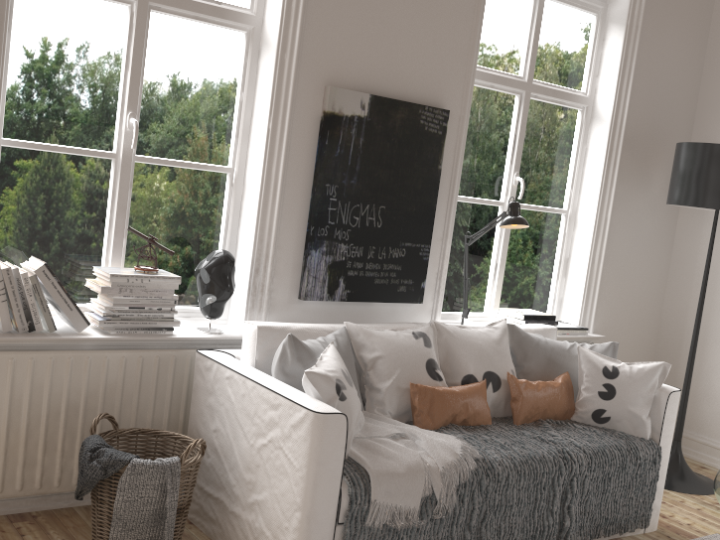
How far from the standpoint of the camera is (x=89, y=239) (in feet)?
11.1

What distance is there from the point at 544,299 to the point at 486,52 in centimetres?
145

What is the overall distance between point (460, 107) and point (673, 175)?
4.11 feet

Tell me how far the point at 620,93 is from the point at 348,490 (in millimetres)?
3035

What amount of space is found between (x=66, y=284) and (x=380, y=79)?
1591 mm

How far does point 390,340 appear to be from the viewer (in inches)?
138

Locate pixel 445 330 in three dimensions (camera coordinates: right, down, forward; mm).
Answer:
(362, 255, 3757)

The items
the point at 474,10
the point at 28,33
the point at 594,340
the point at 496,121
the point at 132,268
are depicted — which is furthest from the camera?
the point at 594,340

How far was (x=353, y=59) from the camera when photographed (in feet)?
12.3

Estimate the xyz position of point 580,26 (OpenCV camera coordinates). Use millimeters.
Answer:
(1208, -1338, 4872)

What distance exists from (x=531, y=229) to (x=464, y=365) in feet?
4.77

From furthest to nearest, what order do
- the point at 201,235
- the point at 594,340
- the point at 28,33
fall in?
the point at 594,340 → the point at 201,235 → the point at 28,33

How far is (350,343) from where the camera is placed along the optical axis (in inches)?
135

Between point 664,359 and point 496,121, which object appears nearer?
point 496,121

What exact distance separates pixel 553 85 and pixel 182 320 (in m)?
2.44

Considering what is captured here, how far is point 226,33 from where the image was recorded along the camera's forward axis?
11.8ft

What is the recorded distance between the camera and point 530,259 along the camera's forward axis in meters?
4.94

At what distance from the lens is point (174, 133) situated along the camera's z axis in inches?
139

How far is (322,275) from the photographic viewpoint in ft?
12.4

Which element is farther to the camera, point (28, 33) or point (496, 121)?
point (496, 121)

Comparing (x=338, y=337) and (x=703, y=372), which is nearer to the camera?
(x=338, y=337)

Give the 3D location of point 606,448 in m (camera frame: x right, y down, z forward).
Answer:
(1.00, 0.72, 3.62)

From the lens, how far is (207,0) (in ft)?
11.5
